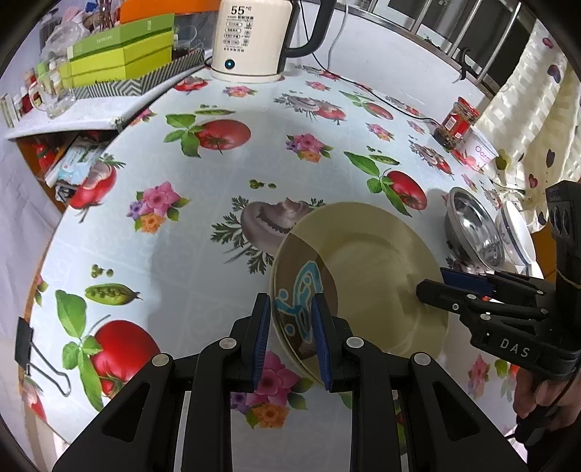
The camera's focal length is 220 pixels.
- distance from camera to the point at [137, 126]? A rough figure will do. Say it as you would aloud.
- twenty-two centimetres
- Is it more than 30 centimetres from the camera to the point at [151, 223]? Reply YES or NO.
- NO
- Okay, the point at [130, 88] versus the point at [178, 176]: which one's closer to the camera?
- the point at [178, 176]
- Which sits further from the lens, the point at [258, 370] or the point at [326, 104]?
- the point at [326, 104]
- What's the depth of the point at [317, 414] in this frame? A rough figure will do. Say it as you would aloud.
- twelve centimetres
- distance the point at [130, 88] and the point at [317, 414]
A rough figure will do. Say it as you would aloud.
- fifty-one centimetres
